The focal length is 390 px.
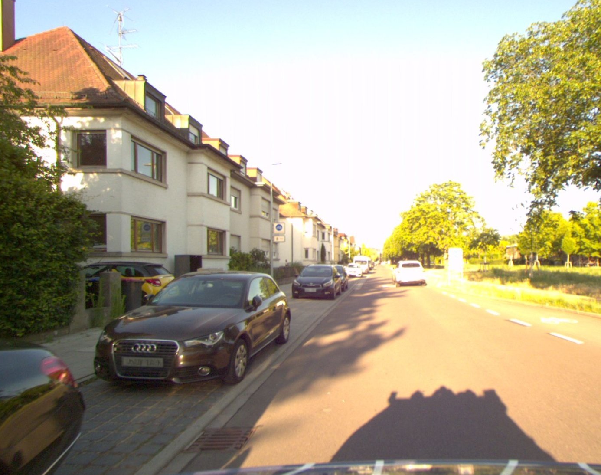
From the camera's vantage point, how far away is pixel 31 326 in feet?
26.0

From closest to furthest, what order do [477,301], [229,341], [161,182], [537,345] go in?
1. [229,341]
2. [537,345]
3. [477,301]
4. [161,182]

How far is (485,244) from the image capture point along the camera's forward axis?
105 ft

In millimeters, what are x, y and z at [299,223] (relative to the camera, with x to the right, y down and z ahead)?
(427, -1569, 48124)

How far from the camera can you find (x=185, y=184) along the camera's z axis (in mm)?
20393

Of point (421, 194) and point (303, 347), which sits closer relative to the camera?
point (303, 347)

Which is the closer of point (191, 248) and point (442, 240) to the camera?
point (191, 248)

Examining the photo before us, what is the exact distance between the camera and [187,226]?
20.5 m

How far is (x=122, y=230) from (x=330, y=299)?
800cm

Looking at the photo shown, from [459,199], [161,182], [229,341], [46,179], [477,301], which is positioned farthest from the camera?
[459,199]

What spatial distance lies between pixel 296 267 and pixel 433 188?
27.3m

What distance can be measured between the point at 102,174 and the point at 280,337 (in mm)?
11308

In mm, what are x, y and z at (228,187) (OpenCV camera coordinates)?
(-3658, -2719, 23667)

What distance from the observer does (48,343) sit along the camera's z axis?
8.49 m

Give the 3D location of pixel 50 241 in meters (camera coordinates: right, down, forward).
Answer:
(-4.30, 0.11, 8.18)

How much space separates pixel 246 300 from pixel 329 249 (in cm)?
5840

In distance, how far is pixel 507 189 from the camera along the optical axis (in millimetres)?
13036

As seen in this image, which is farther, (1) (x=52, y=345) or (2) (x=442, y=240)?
(2) (x=442, y=240)

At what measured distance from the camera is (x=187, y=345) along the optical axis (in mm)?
4814

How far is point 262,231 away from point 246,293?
77.5 feet

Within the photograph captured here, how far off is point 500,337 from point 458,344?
114cm

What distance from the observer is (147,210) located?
17369mm

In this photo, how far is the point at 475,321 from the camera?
10.0 metres
